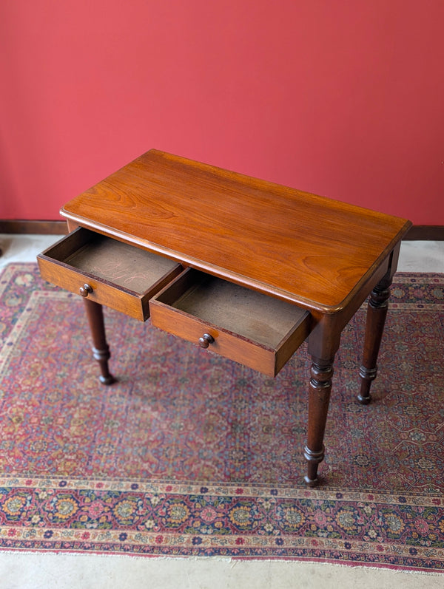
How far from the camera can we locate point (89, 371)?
248 centimetres

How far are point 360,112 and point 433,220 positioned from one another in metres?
0.64

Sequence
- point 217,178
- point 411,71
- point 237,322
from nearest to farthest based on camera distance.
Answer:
point 237,322 → point 217,178 → point 411,71

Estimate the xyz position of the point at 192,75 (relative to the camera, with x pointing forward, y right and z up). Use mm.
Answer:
(2688, -124, 908)

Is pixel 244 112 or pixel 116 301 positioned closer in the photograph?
pixel 116 301

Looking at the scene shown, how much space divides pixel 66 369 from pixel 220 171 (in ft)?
3.23

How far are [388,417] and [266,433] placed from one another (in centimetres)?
43

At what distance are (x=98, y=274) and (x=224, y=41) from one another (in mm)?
1234

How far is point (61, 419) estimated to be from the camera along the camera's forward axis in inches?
90.5

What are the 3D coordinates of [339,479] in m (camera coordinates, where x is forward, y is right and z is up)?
(2.07, 0.37, -0.59)

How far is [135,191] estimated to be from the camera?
2.02m

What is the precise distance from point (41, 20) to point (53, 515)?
191 centimetres

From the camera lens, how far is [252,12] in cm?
250

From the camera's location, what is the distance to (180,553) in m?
1.89

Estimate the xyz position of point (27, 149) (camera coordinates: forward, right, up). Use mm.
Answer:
(2994, -898, 670)

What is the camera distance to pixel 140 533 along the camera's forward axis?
6.40ft

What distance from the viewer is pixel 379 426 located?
222cm

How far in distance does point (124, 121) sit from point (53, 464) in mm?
1505

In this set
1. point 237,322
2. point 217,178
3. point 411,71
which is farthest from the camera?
point 411,71

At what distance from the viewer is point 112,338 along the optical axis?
103 inches

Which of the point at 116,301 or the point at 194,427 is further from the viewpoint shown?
the point at 194,427

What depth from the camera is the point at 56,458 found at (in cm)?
217

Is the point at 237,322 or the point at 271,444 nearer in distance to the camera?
the point at 237,322
